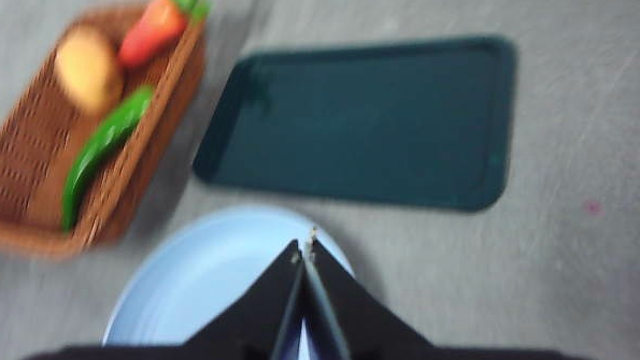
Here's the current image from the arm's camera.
Operator: Where in the image do you see the blue plate, and how far from the camera (in inches)? It may not be in the frame, in which case answer "skip".
Robot: <200, 278>, 15.4 inches
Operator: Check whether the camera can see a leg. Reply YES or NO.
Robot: NO.
